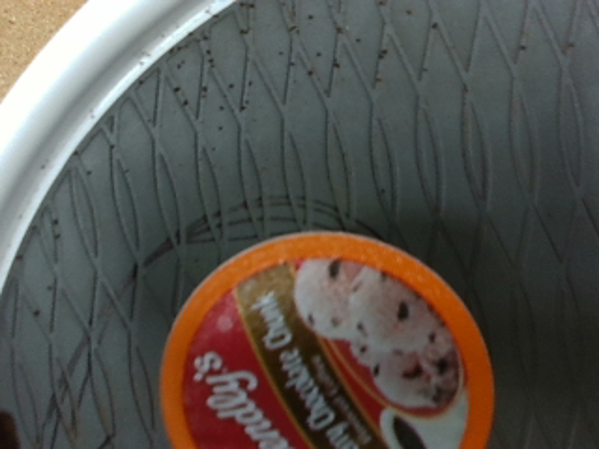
**Question:** I need the actual distance from the point at <438, 246> to the point at <468, 352>, not the on-screen one.
A: 0.081m B: 0.045m
**Answer:** B

**Question:** What distance separates the point at <169, 208> from the point at <32, 30>?
A: 0.225m B: 0.474m
**Answer:** A

**Question:** What's the straight distance from the point at <98, 285> over to the point at <107, 206>?
A: 0.038m B: 0.019m
**Answer:** B

